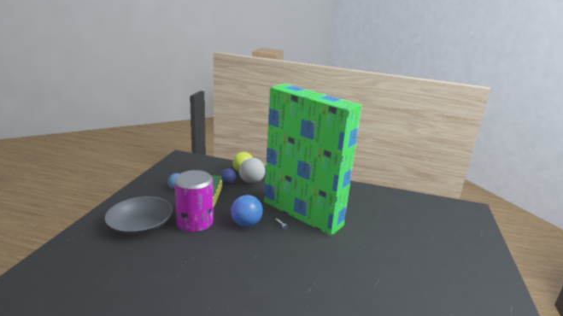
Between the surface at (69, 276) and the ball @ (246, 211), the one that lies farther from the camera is the ball @ (246, 211).
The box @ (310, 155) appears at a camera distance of 774mm.
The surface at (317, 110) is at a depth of 729mm.
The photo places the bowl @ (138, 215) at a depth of 833mm.
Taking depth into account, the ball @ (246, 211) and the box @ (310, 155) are 176mm apart.
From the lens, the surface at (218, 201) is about 904mm away.
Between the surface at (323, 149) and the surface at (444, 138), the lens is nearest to the surface at (323, 149).
